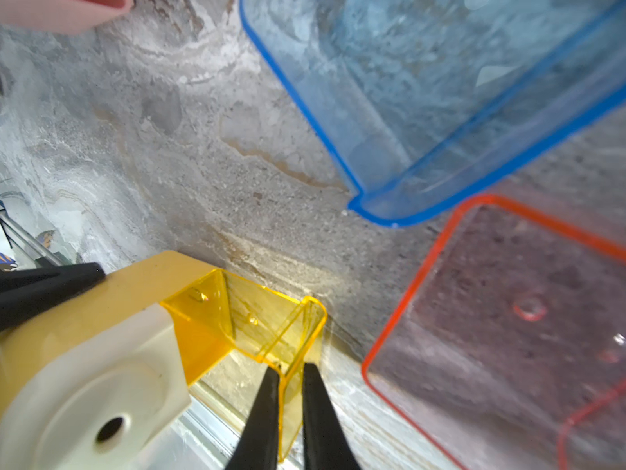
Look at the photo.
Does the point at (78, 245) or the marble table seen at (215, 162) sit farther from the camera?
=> point at (78, 245)
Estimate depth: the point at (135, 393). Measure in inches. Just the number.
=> 3.6
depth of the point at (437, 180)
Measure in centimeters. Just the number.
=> 7.0
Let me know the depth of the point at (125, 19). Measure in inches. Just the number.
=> 4.3
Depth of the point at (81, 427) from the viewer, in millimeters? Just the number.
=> 80
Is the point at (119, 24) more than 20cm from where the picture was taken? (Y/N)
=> N
